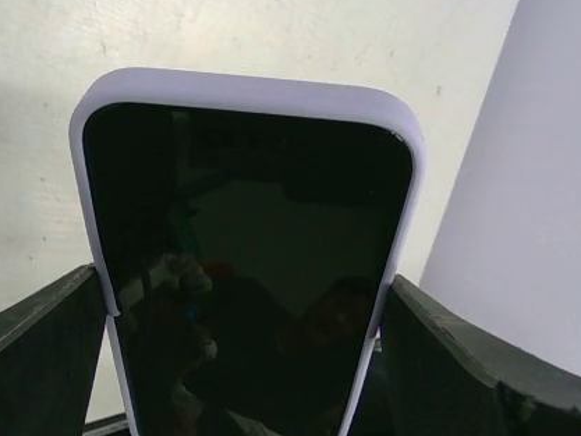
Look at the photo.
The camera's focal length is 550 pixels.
Q1. Estimate the distance between the camera and pixel x=2, y=170. I need it in centimeters. A rough figure will do. Answer in JSON.
A1. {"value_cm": 24}

Q2. Estimate the distance between the camera and pixel x=80, y=172. I need it in centimeters. A rough figure will do. Answer in JSON.
A2. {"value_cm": 12}

Q3. Estimate the distance between the camera and pixel x=311, y=17. I need it in centimeters. A rough figure will do. Answer in JSON.
A3. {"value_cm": 39}

Q4. Estimate the distance between the camera and pixel x=269, y=309. I need it in centimeters. A rough figure will do. Answer in JSON.
A4. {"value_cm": 14}

Q5. Estimate the distance between the camera and pixel x=80, y=222. I need it in centimeters. A rough figure will do. Answer in JSON.
A5. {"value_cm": 28}

